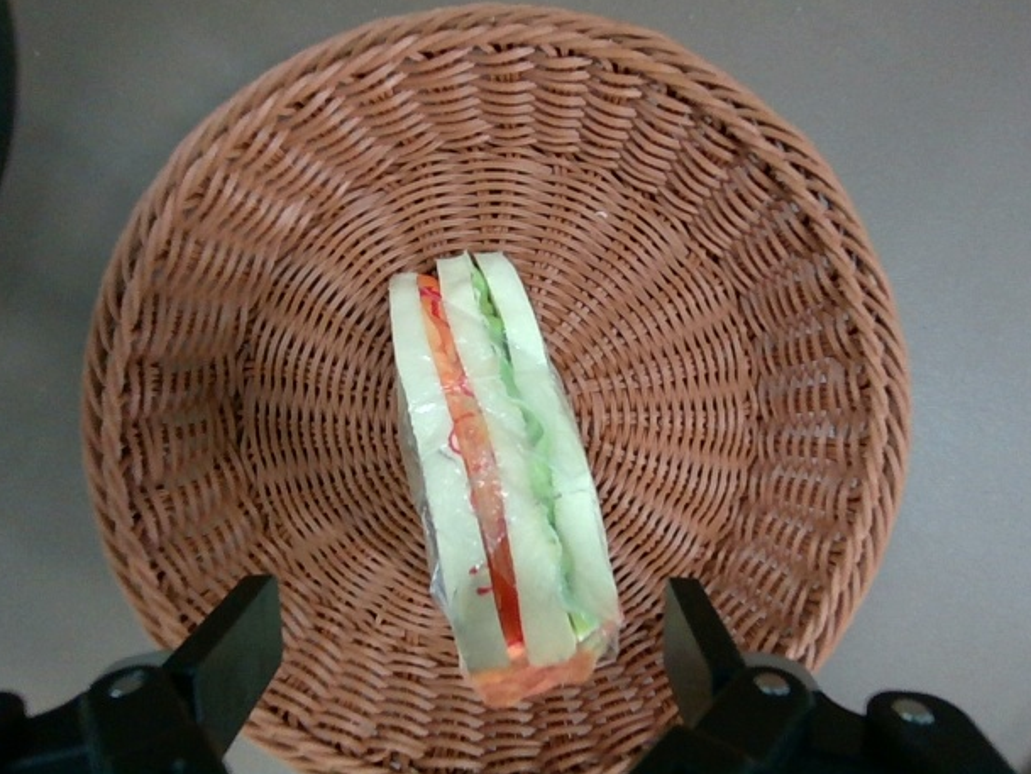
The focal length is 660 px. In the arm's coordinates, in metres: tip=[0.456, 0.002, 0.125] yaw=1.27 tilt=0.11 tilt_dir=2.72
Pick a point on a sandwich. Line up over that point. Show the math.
Sandwich: pixel (501, 480)
Where the gripper would land: (479, 573)
Gap right in the image: about 0.006 m
Gap up in the image: about 0.021 m
Image right, in the arm's axes = (cos(yaw), sin(yaw)) = (cos(1.27), sin(1.27)) = (0.296, 0.955)
Image up, in the arm's axes = (-sin(yaw), cos(yaw)) = (-0.955, 0.296)
Move = gap right * image right + gap up * image up = 0.006 * (0.296, 0.955) + 0.021 * (-0.955, 0.296) = (-0.018, 0.012) m
New position = tip + move = (0.456, 0.002) + (-0.018, 0.012) = (0.438, 0.014) m
Length of the move = sqrt((-0.018)^2 + 0.012^2) = 0.022 m
Lined up before moving (within 0.02 m)? 0.022 >= 0.02, so no
